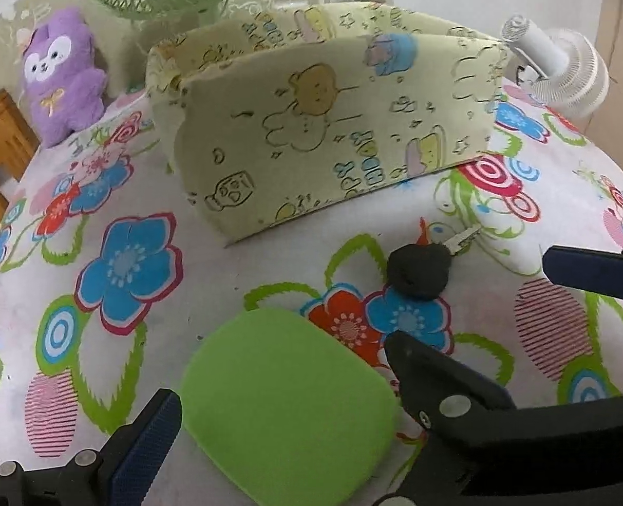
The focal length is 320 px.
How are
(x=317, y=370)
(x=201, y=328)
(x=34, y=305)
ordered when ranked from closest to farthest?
(x=317, y=370), (x=201, y=328), (x=34, y=305)

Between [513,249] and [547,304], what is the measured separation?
0.126 ft

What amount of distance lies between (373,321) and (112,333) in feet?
0.465

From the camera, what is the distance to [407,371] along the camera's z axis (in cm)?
8.4

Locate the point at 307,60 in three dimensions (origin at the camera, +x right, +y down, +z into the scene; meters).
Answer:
(-0.001, -0.076, 0.107)

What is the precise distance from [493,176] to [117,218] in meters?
0.280

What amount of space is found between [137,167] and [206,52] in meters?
0.118

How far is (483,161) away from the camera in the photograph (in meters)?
0.213

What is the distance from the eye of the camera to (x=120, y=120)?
1.098ft

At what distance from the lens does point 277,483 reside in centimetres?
9.5

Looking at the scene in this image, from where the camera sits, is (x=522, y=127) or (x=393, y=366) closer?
(x=393, y=366)

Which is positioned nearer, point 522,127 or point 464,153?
point 464,153

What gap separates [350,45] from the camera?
10.9 centimetres

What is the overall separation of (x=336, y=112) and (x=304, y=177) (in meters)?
0.039

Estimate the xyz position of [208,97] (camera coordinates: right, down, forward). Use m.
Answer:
(-0.036, -0.059, 0.102)

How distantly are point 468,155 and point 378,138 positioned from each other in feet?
0.272

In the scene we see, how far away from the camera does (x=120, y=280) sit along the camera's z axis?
0.170 metres

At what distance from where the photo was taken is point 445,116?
0.157m

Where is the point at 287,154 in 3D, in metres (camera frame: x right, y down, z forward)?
(-0.011, -0.046, 0.142)

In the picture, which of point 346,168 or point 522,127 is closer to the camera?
point 346,168

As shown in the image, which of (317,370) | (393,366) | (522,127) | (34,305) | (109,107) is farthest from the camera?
(109,107)

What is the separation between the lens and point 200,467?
0.345 ft

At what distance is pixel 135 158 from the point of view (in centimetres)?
25.7
